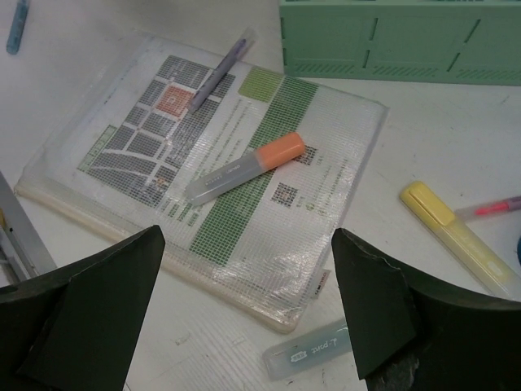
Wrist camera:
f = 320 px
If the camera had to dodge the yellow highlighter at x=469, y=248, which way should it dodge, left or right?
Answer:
left
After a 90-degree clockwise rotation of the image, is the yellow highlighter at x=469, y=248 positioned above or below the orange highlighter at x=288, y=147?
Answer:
below
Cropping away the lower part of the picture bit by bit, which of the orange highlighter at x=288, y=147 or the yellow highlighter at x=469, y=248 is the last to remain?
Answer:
the orange highlighter
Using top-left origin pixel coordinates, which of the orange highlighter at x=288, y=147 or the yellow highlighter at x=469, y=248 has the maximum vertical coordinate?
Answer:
the yellow highlighter
